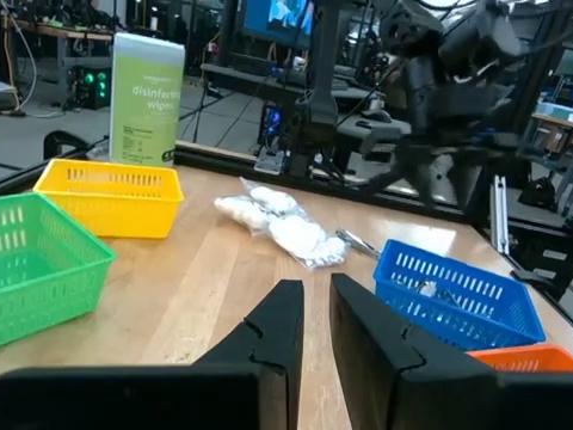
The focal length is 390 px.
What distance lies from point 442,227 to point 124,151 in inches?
22.59

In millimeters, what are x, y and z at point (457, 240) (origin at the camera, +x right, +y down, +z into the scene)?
(295, 44, 670)

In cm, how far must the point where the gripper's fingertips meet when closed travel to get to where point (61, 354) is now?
26.3

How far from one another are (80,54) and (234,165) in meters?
3.574

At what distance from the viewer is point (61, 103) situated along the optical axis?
3.523 metres

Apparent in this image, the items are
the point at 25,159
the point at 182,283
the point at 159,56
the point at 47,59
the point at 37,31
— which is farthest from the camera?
the point at 47,59

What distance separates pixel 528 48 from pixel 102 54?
393.6 cm

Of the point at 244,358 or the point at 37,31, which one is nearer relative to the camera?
the point at 244,358

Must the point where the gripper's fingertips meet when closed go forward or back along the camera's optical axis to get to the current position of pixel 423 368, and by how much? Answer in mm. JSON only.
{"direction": "back", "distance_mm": 51}

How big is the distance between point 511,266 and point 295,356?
65.4cm

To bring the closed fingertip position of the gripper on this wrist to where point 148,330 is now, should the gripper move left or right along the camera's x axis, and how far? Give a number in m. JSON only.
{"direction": "left", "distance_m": 0.126}

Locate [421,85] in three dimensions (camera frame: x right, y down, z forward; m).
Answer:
(0.159, -0.153, 0.458)

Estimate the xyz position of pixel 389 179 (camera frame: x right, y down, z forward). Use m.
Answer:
(0.198, -0.067, 0.746)

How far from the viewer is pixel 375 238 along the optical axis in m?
0.613

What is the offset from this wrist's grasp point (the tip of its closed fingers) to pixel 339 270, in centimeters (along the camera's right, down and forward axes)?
(5.9, 5.0, 38.4)

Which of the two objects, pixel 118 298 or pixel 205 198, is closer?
pixel 118 298

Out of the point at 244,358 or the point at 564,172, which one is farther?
the point at 564,172

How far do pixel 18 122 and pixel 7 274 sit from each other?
3398 millimetres

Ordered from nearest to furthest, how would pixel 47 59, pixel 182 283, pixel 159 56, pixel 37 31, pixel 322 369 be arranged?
pixel 322 369 → pixel 182 283 → pixel 159 56 → pixel 37 31 → pixel 47 59

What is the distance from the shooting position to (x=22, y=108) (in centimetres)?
335.8

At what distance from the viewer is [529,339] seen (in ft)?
1.089

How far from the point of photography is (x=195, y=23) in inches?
133.20

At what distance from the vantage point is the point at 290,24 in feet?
3.925

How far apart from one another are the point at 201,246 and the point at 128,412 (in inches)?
17.69

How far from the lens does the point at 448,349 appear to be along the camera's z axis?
0.213ft

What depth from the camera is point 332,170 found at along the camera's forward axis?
77.1 cm

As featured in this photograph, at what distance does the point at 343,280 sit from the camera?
4.02 inches
